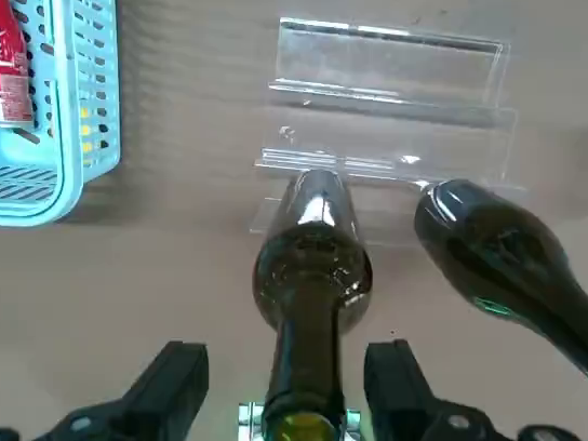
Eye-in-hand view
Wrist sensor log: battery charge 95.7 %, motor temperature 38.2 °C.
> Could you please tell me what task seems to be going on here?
The robot seems to be handling dark bottles near a clear plastic rack, perhaps to place one on it.
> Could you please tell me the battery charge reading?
The battery charge reading is 95.7 %.
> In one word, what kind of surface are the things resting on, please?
Table
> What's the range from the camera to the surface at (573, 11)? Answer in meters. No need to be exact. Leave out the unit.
0.51
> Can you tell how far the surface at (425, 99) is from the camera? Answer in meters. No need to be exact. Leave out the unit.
0.55
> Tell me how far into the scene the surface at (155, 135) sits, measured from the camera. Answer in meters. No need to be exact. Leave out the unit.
0.58
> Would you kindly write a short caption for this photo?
A gripper reaches toward a dark glass bottle beside a clear plastic rack and a light blue basket.
